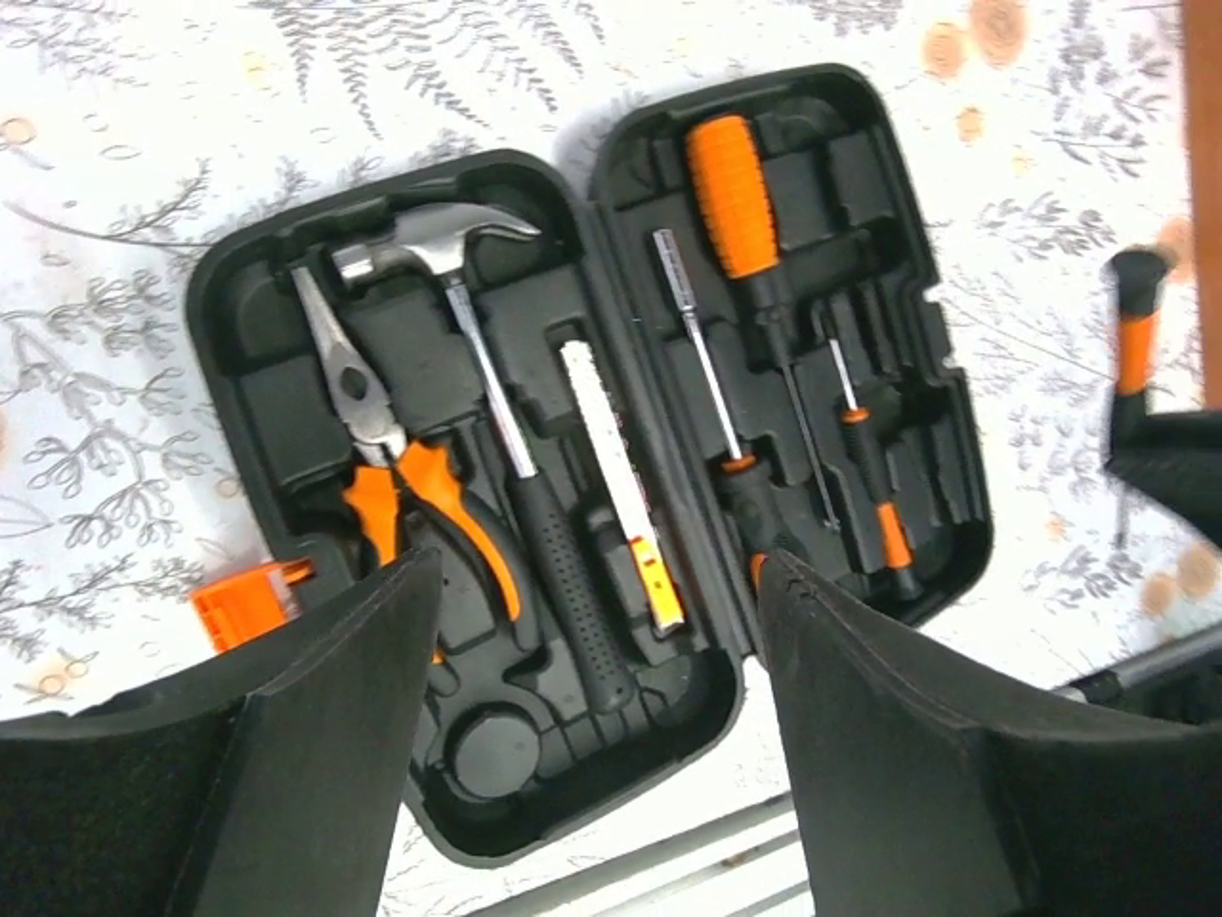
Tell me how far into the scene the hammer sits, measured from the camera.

0.263 metres.

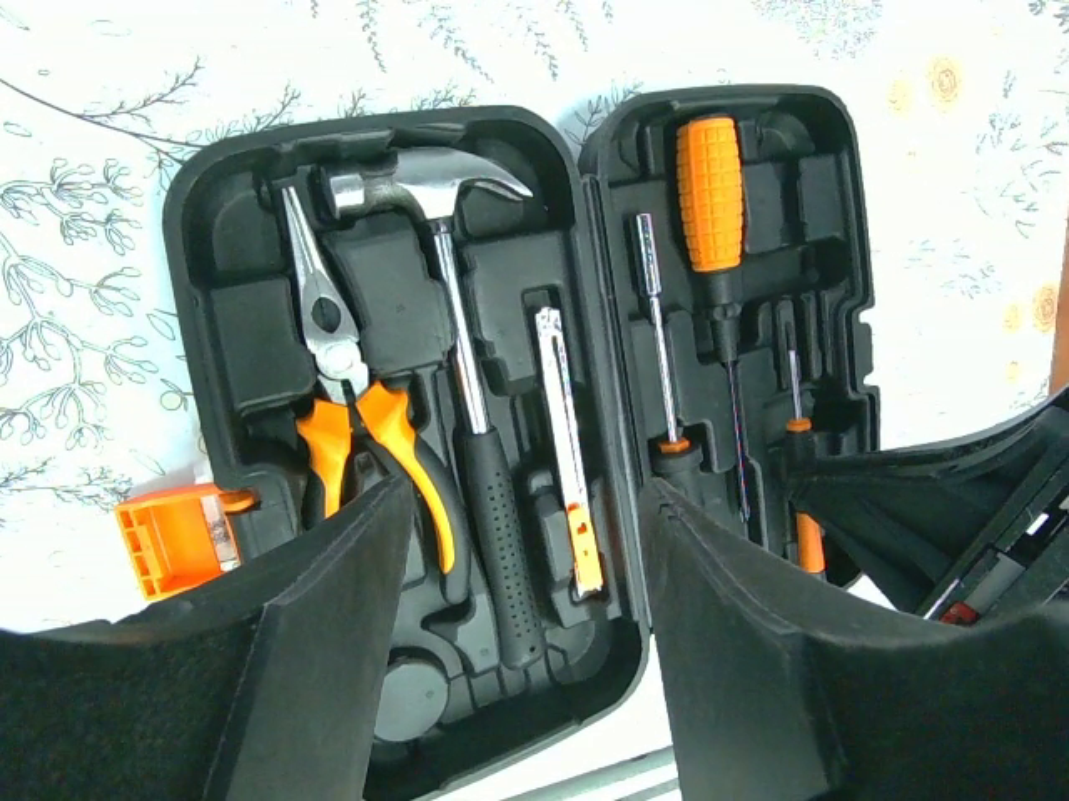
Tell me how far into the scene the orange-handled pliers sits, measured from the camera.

0.223 metres.

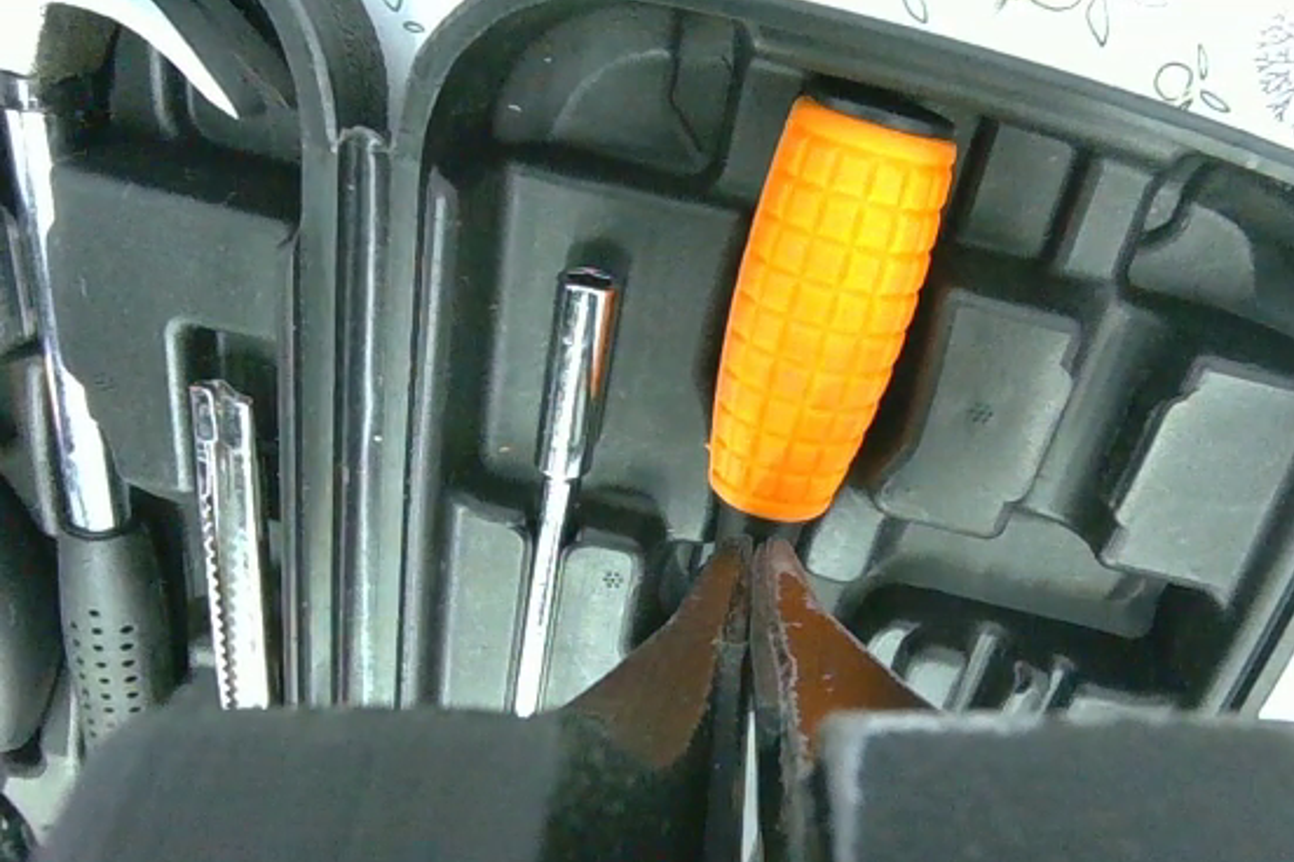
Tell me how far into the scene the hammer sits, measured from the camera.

0.123 metres.

